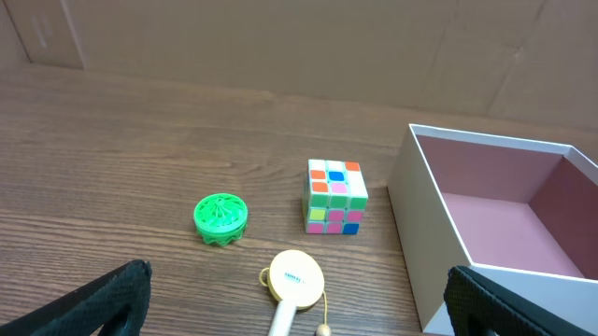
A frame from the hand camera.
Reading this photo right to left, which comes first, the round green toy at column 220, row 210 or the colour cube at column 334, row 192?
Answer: the colour cube
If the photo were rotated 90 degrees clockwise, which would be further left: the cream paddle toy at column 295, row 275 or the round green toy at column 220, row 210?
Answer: the cream paddle toy
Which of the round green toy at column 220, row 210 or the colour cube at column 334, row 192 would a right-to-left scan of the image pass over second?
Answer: the round green toy
